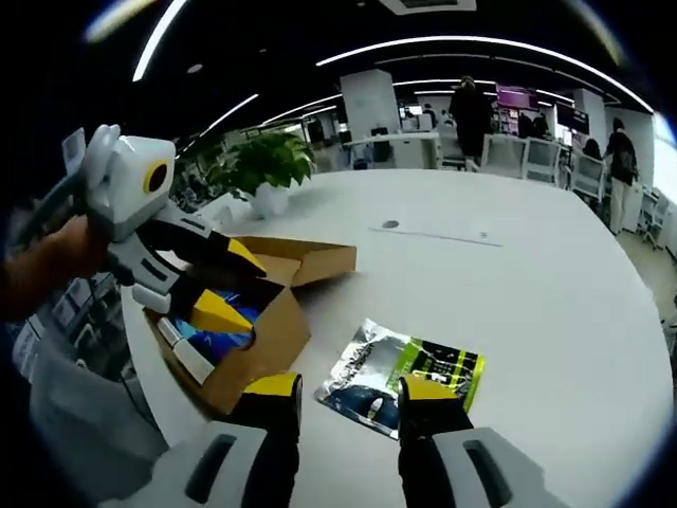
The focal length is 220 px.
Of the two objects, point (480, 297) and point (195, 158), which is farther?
point (195, 158)

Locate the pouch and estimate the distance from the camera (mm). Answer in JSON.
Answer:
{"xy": [368, 368], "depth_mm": 235}

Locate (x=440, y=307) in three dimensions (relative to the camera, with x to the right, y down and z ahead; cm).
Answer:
(12.5, 4.8, 28.6)

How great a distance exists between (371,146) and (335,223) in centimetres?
443.3

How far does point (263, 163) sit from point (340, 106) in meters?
5.622

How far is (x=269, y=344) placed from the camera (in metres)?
0.221

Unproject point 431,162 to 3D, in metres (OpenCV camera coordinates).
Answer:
(1.197, -1.596, 2.824)

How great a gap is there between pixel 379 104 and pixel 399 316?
5795 mm

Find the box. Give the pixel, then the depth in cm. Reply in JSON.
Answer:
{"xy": [258, 328], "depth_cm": 20.6}

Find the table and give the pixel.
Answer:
[549,286]

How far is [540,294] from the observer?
0.249 m

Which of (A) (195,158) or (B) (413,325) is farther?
(A) (195,158)

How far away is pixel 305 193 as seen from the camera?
897 mm

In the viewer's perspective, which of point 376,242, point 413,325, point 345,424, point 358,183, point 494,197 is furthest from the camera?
point 358,183

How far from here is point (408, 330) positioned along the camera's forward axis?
26.8 cm

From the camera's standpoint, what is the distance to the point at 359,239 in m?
0.478

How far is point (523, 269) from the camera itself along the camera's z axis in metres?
0.299

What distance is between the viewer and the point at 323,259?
277 mm

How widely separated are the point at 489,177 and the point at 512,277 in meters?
0.657

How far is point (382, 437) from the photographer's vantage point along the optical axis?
0.170 metres
